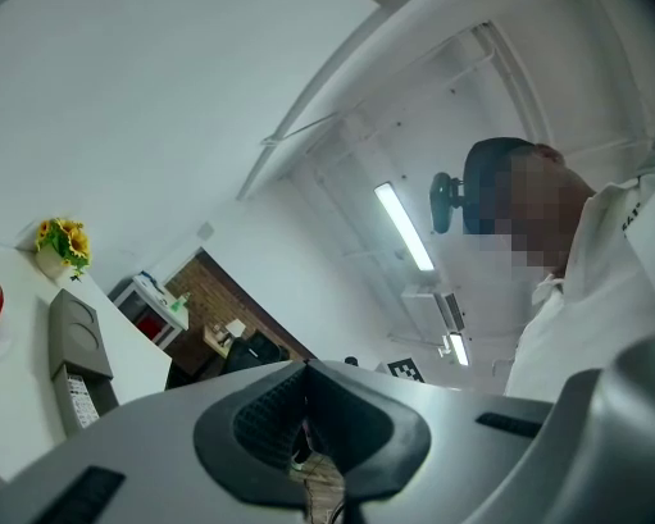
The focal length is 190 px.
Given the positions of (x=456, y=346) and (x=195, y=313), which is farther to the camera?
(x=456, y=346)

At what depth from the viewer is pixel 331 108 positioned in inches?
53.71

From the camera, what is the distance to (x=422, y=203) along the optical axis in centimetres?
232.1

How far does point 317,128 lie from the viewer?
1690mm

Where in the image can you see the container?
(74, 340)

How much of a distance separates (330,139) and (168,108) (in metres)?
2.14

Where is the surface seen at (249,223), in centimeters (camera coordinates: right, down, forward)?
(-105.0, -52.6, 245.7)

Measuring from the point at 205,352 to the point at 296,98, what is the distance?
9.118 feet

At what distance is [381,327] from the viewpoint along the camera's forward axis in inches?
154.86

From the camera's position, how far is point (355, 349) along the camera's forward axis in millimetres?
3477

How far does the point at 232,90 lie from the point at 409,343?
4.58 meters

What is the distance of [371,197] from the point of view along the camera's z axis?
2.52m

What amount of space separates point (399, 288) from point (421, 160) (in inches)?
84.56

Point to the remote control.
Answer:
(82, 404)

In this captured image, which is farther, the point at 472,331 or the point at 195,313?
the point at 472,331

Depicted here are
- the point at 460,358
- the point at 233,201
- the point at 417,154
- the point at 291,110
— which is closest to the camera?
the point at 291,110

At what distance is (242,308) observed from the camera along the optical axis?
2433 millimetres

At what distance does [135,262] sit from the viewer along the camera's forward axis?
1.02 metres

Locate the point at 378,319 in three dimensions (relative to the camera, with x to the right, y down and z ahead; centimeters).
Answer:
(107.1, 119.0, 389.3)
